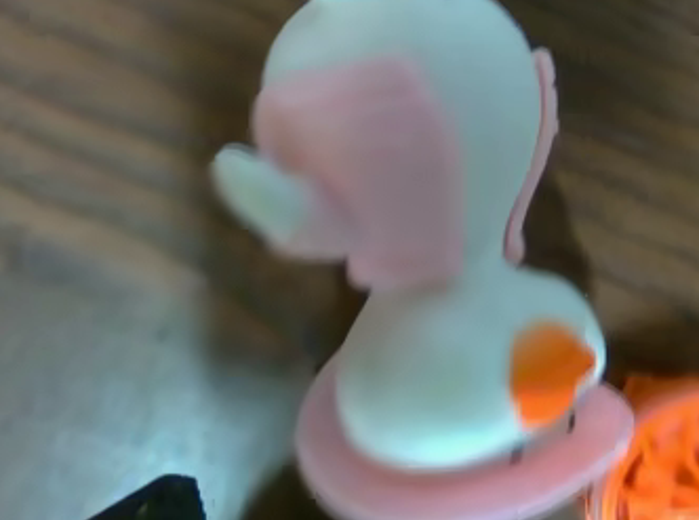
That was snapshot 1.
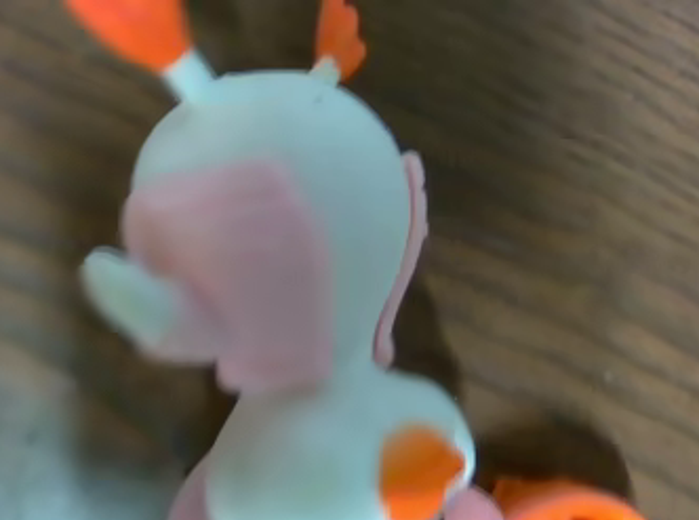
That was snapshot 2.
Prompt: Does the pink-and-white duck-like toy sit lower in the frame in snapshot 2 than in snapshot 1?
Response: Yes.

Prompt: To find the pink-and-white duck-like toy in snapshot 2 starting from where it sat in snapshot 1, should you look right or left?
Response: Left.

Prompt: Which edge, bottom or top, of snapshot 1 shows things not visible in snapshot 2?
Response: Bottom.

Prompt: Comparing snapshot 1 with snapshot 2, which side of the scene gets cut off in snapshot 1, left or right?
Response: Right.

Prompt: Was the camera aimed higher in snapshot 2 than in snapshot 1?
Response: Yes.

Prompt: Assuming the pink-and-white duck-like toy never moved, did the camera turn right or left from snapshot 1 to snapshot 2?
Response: Right.

